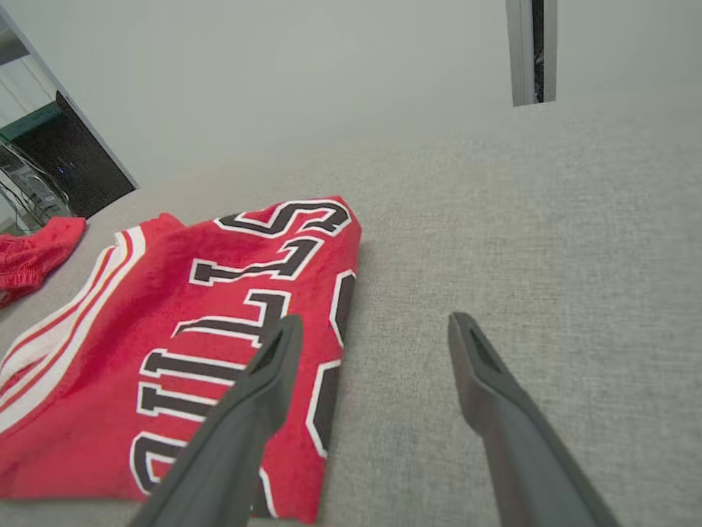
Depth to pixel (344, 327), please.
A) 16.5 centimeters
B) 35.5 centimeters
A
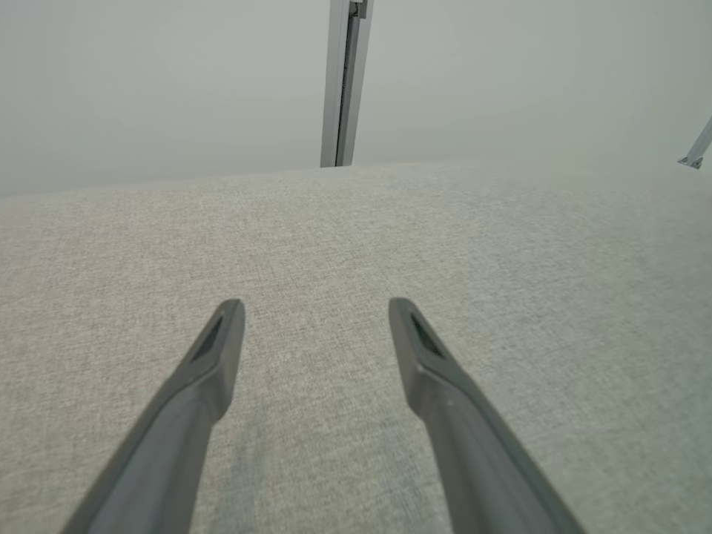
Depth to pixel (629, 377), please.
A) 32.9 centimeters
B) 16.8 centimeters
B
